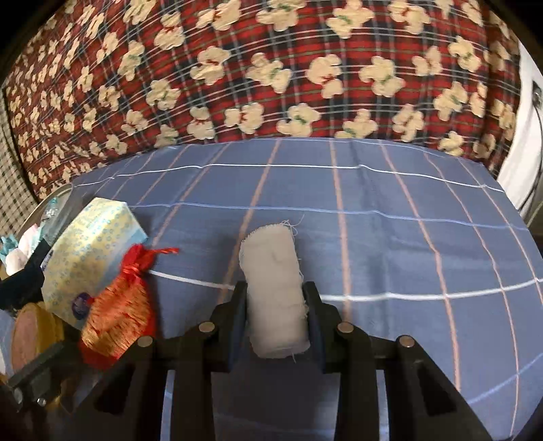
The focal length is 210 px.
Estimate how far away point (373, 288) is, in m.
0.137
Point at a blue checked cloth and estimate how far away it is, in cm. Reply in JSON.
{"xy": [408, 237], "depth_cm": 16.4}
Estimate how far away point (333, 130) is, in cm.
32.6
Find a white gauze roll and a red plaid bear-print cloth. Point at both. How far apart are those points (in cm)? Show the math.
White gauze roll: at (268, 261), depth ≈ 11.6 cm
Red plaid bear-print cloth: at (257, 63), depth ≈ 24.9 cm
Offset across the image ≈ 28.7 cm
Depth offset = 24.9 − 11.6 = 13.3 cm
Straight-line distance = √(offset across the image² + depth offset²) = √(28.7² + 13.3²) = 31.6 cm
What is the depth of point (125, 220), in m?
0.161
